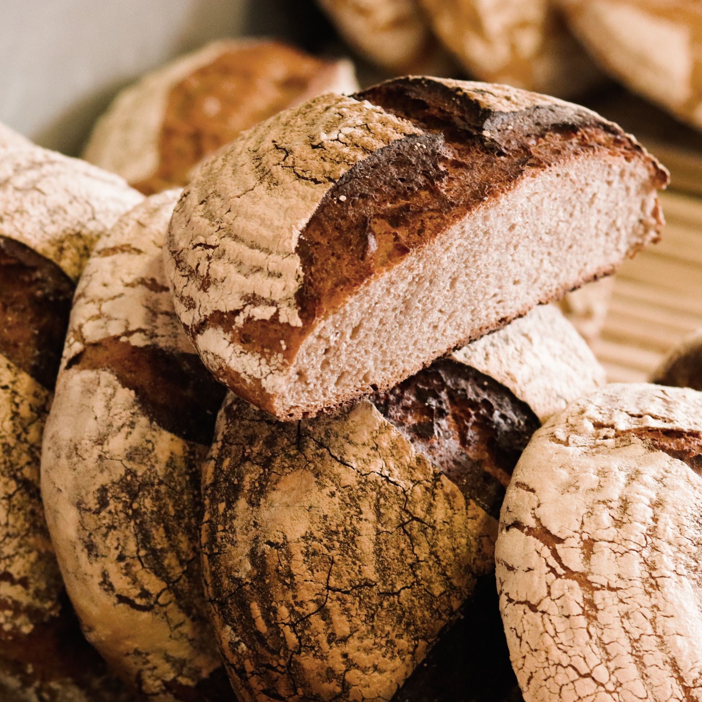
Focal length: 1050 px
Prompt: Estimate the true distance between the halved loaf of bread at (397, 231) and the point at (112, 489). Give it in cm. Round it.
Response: ~17 cm

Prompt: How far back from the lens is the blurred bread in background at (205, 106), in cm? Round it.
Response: Maybe 75 cm.

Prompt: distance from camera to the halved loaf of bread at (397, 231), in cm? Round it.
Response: 42 cm or so.

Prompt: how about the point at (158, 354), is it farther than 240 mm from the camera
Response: Yes

